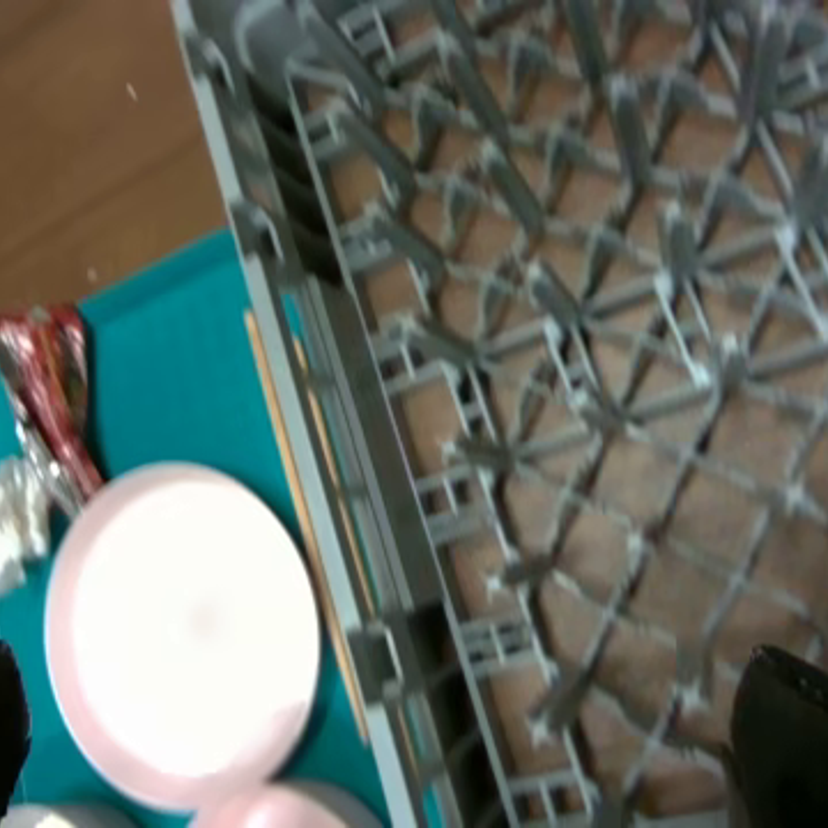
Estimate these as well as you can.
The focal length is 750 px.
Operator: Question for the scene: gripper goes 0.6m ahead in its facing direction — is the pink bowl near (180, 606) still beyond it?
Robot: No.
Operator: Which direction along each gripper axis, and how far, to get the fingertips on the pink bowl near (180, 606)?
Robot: In the end effector's frame, the offset from the fingertips to the pink bowl near (180, 606) is 0.114m left, 0.210m down and 0.273m forward.
